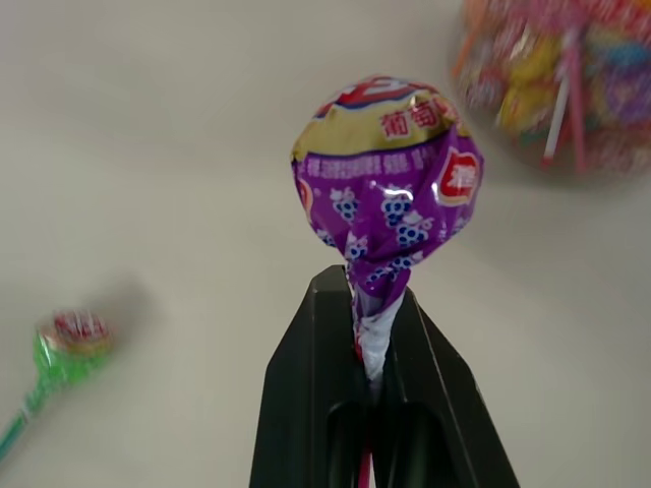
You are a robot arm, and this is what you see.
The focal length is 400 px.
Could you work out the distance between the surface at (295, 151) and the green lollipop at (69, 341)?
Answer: 13.5 centimeters
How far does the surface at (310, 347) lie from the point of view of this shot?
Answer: 6.3 centimeters
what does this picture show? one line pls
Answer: A close view of dark gripper jaws pinching a wrapped lollipop, with more wrapped candy on the pale surface behind it.
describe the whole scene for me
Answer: A dark gripper holds a lollipop in a purple and gold wrapper above a pale surface. A green-wrapped lollipop lies off to the left, and a blurry bunch of colorful wrapped candies sits at the upper right.
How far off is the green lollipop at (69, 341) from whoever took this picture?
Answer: 15.0 centimeters
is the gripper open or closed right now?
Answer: It's closed on a lollipop.
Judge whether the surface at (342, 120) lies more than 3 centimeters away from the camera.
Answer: yes
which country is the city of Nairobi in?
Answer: Nairobi is in Kenya.
